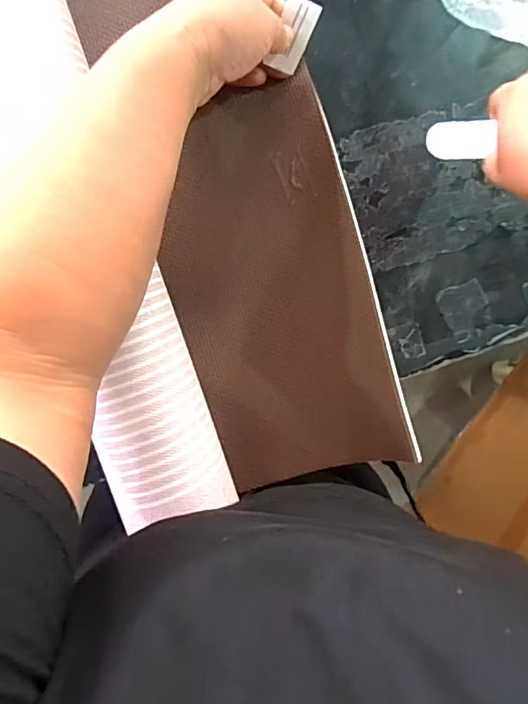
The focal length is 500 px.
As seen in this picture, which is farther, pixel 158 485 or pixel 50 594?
pixel 158 485

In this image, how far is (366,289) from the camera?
362 mm

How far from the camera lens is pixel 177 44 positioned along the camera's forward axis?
250 mm

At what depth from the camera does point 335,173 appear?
36.6 centimetres

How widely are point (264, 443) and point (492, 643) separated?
213 mm

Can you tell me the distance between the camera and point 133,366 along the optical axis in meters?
0.314

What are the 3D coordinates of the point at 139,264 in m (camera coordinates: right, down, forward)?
(-0.065, -0.046, 0.253)

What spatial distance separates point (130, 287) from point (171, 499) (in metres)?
0.153

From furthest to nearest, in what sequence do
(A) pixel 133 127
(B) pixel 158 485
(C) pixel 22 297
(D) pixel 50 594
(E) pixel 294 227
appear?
(E) pixel 294 227
(B) pixel 158 485
(A) pixel 133 127
(C) pixel 22 297
(D) pixel 50 594

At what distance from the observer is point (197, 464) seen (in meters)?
0.336

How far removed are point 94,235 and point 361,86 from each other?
28.4 cm

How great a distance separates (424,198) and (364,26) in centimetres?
15.0

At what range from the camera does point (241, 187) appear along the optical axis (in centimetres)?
37.8

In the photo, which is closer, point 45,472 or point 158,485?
point 45,472

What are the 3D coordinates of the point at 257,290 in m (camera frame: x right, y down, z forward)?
(-0.005, -0.051, 0.391)

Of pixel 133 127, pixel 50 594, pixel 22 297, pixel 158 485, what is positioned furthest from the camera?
pixel 158 485

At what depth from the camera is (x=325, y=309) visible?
38.8 cm

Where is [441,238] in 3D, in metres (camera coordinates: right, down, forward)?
(0.152, -0.099, 0.424)

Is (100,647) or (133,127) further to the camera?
(133,127)

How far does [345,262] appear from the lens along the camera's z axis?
0.371 m

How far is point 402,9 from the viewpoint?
0.390m

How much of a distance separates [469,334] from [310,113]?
0.232m

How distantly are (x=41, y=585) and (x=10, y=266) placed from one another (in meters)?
0.124
